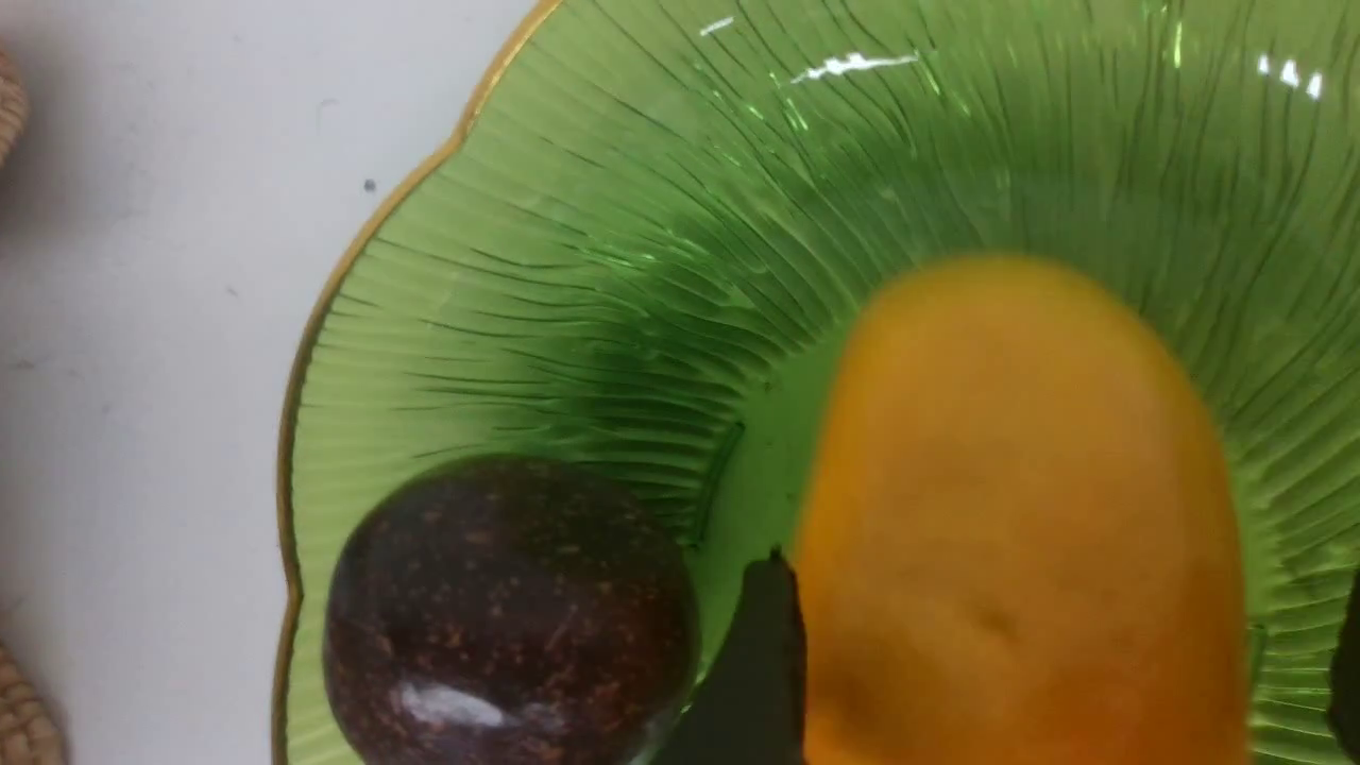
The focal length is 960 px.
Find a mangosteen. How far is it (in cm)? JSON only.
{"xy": [510, 617], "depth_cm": 15.3}
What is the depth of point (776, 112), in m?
0.18
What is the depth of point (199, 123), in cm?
26.9
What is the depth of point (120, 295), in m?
0.27
